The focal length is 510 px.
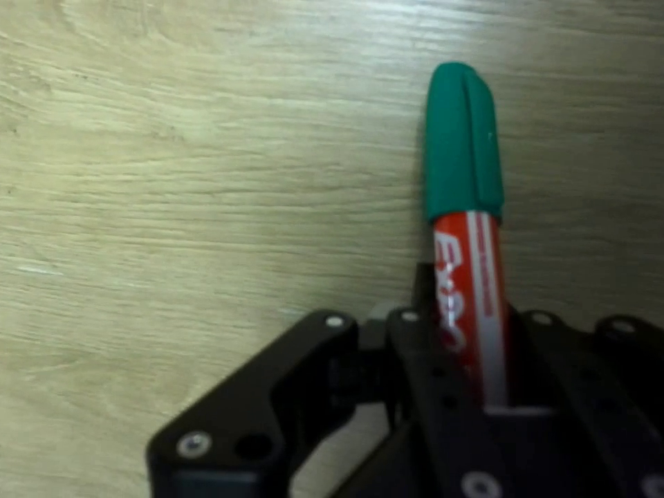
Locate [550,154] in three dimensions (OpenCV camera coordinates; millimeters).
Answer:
(81, -35, 188)

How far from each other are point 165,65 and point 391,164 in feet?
0.316

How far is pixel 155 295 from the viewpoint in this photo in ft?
0.768

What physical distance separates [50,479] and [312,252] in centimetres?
20.1

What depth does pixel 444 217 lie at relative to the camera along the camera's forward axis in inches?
6.00

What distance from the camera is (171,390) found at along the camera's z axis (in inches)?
9.79

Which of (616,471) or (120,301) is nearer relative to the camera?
(616,471)

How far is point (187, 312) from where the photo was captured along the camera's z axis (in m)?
0.234

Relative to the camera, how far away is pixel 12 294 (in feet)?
0.807

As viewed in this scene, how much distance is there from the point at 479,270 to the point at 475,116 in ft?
0.169

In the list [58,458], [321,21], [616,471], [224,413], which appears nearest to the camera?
[616,471]

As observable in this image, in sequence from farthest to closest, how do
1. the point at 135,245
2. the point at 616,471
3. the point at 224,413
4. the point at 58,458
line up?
the point at 58,458 → the point at 135,245 → the point at 224,413 → the point at 616,471

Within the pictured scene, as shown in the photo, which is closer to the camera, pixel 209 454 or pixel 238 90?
pixel 209 454

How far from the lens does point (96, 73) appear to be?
206mm

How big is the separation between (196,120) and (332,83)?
5.7 centimetres

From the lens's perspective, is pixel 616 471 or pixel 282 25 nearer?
pixel 616 471

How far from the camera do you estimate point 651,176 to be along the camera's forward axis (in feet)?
0.605

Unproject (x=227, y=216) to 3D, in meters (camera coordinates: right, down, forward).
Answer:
(-0.044, -0.014, 0.216)

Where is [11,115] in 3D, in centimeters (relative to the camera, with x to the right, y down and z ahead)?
(-13.5, -5.6, 21.7)

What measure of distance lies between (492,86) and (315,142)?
6.9cm

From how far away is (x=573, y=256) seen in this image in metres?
0.198

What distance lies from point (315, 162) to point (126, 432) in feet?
0.563

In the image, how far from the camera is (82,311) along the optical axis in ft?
0.798
